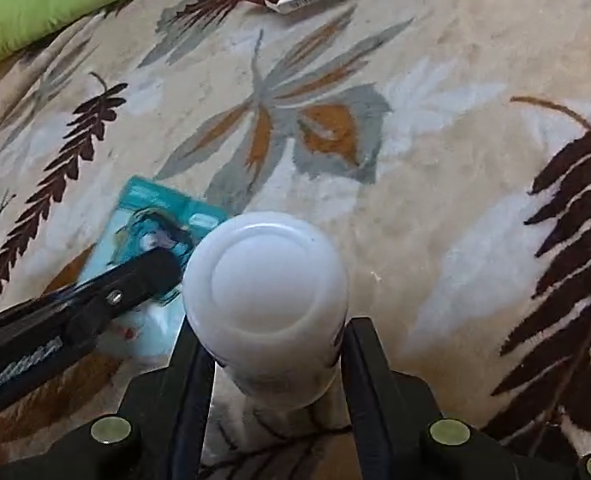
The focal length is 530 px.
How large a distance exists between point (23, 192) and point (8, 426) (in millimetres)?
210

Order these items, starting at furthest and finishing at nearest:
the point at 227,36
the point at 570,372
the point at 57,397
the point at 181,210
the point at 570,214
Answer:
the point at 227,36 → the point at 57,397 → the point at 181,210 → the point at 570,214 → the point at 570,372

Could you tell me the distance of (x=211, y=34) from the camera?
38.2cm

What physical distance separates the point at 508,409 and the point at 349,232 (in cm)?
10.2

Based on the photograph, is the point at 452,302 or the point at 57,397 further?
the point at 57,397

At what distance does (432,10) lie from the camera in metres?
0.264

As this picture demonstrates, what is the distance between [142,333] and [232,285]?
14.1 cm

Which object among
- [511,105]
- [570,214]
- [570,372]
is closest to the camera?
[570,372]

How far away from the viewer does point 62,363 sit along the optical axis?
0.155 metres

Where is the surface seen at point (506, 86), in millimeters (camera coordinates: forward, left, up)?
(215, -95, 67)

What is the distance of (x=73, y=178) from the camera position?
382 millimetres

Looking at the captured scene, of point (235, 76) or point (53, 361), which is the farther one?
point (235, 76)

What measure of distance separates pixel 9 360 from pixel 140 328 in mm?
88

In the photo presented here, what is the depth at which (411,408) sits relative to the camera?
0.090 m

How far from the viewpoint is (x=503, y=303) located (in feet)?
0.554

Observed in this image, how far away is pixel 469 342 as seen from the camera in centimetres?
16.8

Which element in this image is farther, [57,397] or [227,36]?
[227,36]

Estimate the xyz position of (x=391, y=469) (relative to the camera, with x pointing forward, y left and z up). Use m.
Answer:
(0.077, -0.015, -0.037)

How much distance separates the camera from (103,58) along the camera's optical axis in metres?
0.462

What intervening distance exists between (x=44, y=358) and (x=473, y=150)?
18.0cm

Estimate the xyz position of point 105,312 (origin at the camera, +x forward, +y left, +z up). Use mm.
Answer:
(194, 73, -29)

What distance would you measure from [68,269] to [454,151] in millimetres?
248

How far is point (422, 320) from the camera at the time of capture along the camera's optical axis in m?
0.183
